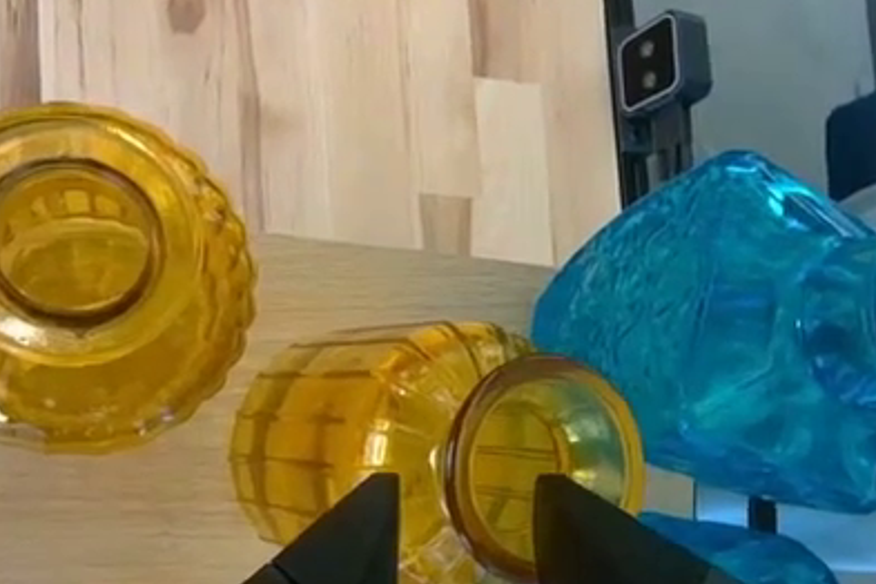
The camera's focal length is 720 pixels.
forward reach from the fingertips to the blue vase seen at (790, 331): 4.5 cm
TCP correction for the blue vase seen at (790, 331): 6.7 cm to the right, 1.5 cm up
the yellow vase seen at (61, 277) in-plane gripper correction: 6.0 cm to the left, 3.4 cm up
